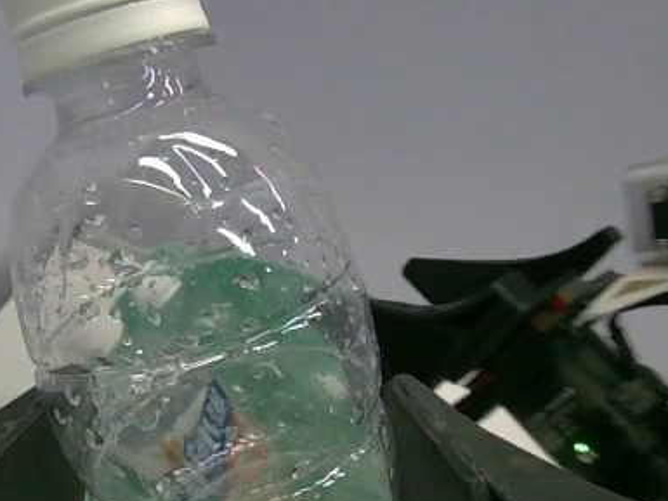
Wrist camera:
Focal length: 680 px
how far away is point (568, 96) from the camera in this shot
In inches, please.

It's roughly 26.5 in from the lens.

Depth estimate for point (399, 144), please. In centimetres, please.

Approximately 73.1 cm.

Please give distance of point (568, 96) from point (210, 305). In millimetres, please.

Straight line: 635 mm.

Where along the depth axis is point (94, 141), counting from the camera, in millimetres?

Depth: 107 mm.

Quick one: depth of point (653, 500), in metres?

It's roughly 0.272 m from the lens.

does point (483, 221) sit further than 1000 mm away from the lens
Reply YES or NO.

NO

